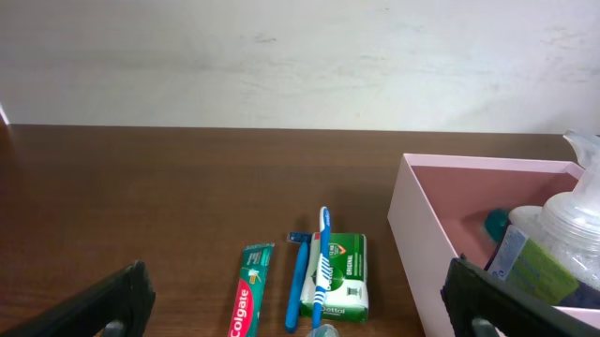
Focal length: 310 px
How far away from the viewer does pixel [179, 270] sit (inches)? 12.0in.
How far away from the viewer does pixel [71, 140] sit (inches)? 21.2in.
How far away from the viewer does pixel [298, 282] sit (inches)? 11.1in.
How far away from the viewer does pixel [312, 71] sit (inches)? 22.4in.
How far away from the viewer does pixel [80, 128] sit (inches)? 23.1in.
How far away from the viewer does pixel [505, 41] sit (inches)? 21.7in.
